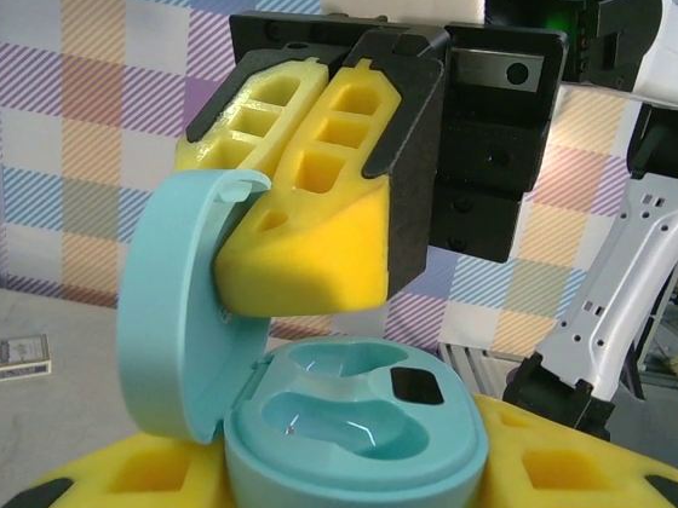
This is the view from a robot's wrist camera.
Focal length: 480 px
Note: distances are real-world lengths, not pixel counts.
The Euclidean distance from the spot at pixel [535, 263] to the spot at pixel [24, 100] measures 80 centimetres.
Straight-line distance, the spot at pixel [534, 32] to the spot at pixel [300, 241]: 9 centimetres.
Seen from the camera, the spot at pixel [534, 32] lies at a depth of 12 centimetres.
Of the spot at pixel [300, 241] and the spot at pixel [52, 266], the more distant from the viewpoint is the spot at pixel [52, 266].
